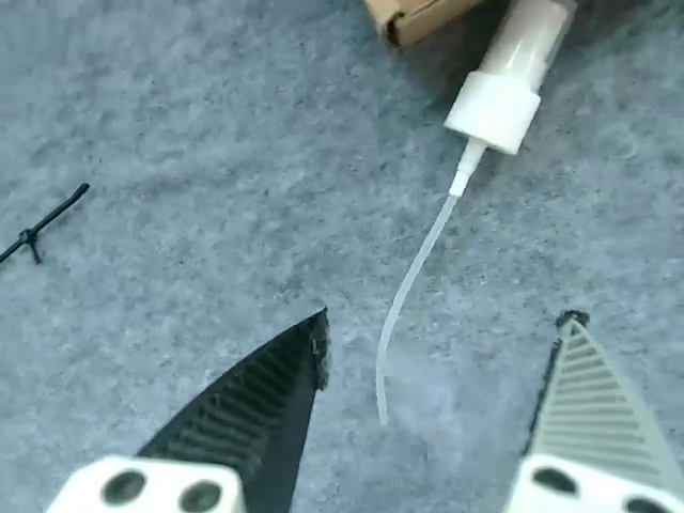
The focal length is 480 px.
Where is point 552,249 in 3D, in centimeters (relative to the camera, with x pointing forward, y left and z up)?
(15.8, -6.9, 0.2)

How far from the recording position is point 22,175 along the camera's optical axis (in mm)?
180

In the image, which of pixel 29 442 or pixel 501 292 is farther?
pixel 29 442

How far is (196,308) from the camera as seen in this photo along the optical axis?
18.3 cm

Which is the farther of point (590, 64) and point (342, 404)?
point (342, 404)

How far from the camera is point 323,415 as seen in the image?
7.35 inches

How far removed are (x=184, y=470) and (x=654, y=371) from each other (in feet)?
0.513

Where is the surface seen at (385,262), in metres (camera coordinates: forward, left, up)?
(0.167, -0.015, -0.002)

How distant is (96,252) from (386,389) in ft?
0.396

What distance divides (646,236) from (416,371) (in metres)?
0.087

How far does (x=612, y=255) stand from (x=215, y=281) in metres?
0.136

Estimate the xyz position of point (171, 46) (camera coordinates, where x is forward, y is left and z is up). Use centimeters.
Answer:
(15.9, 5.6, 6.9)

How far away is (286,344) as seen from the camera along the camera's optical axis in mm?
120

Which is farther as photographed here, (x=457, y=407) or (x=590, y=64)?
(x=457, y=407)

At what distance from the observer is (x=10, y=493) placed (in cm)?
22.3

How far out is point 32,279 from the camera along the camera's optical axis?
0.191 meters

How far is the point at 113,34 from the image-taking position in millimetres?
161

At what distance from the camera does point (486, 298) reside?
165mm

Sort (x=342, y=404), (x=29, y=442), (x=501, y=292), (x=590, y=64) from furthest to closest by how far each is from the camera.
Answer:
(x=29, y=442)
(x=342, y=404)
(x=501, y=292)
(x=590, y=64)

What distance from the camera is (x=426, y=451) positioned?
184 mm

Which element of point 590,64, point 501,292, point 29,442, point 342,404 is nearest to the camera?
point 590,64

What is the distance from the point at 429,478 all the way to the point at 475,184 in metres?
0.114

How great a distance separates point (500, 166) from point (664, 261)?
60mm
